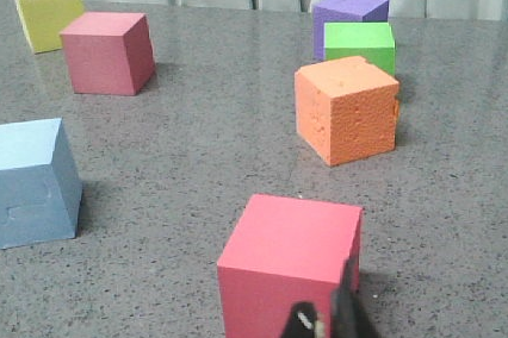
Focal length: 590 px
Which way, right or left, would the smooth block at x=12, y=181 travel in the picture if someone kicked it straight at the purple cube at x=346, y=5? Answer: right
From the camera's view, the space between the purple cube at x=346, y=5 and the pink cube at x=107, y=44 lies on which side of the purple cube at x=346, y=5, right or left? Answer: left
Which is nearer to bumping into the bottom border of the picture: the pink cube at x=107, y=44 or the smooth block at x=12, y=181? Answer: the smooth block
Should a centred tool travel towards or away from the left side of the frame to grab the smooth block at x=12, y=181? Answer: towards
